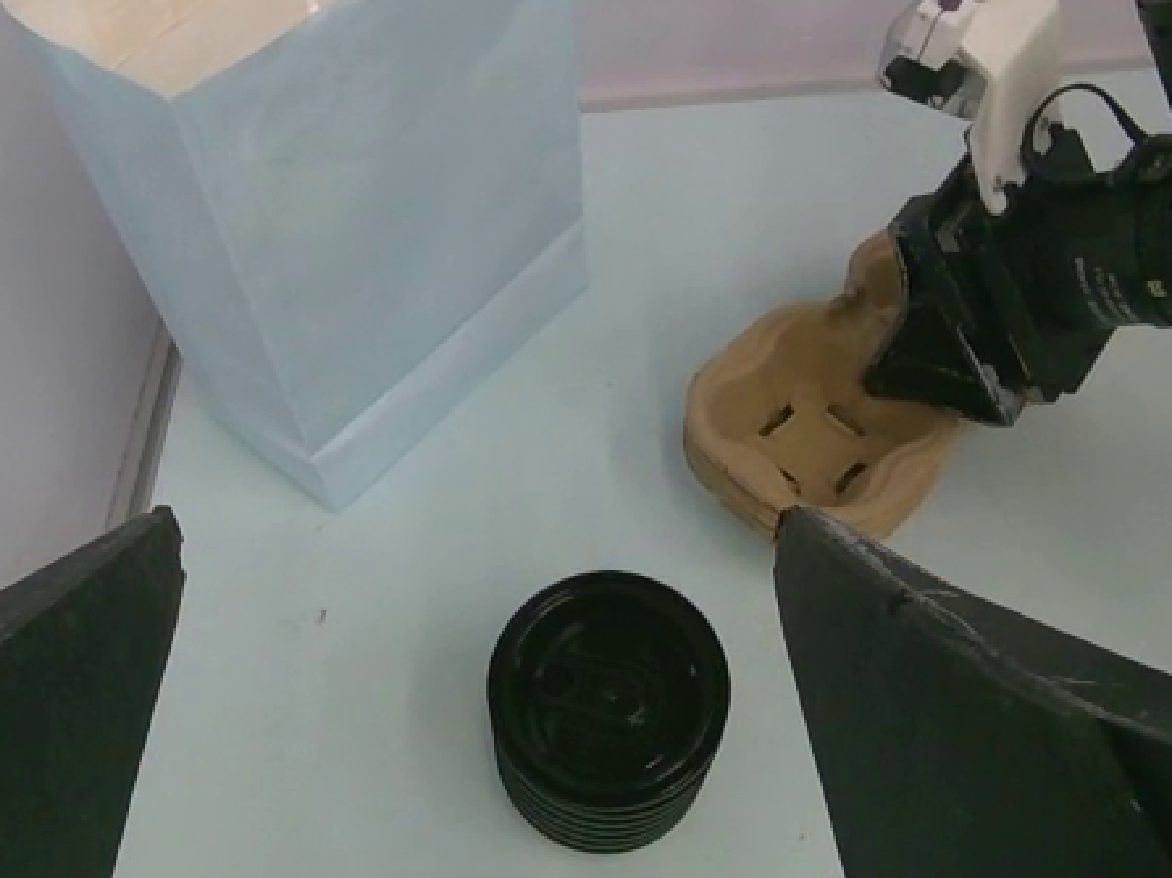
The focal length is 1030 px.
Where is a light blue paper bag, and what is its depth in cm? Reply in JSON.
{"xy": [314, 80], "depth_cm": 36.4}
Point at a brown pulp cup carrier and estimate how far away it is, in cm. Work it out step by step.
Pixel: (787, 432)
Endpoints: (765, 319), (908, 514)
Apparent span = sqrt((908 - 765)**2 + (514 - 319)**2) = 242 px
Physical span ~ 11.2 cm
Distance = focal length * physical span / apparent span = 1030 * 11.2 / 242 = 47.7 cm
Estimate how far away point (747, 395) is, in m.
0.486
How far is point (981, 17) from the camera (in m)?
0.352
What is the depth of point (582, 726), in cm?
38.6
